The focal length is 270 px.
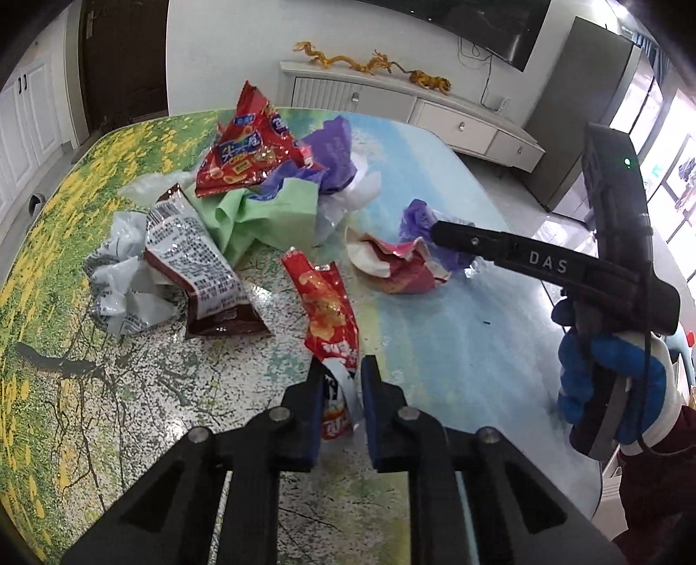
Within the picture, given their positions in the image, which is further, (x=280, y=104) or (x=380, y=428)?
(x=280, y=104)

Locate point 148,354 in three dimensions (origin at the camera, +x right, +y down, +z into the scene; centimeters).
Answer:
(-11.1, 3.5, 11.8)

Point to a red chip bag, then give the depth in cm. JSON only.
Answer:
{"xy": [244, 152], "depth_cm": 16.0}

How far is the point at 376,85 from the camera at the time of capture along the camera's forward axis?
90.2 centimetres

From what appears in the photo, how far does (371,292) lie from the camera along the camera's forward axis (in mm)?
173

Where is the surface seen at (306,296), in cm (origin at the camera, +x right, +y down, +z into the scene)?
(-1.6, 0.1, 11.7)

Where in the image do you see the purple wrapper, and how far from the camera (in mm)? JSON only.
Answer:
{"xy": [420, 217], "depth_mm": 192}

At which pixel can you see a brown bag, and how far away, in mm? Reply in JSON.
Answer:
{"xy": [196, 270], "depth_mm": 115}

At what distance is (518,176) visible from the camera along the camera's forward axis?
5.405 ft

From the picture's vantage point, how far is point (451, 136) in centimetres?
121.2

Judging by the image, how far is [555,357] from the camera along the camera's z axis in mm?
177

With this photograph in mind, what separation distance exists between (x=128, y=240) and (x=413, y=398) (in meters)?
0.181

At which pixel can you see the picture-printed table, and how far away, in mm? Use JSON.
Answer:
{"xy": [435, 330], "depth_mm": 166}

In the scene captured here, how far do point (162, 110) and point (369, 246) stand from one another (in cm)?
214.0

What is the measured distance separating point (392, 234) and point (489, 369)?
0.415ft

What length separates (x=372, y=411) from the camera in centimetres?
8.0

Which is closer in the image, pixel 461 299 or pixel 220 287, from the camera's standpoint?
pixel 220 287

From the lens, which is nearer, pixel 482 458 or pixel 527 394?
pixel 482 458

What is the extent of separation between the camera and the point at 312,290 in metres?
0.115

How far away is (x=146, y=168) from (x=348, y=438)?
1.017 feet

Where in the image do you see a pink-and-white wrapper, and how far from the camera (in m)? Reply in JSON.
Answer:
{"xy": [392, 265], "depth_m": 0.155}

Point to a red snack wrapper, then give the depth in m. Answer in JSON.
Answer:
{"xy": [326, 304], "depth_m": 0.112}

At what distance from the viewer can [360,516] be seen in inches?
3.83
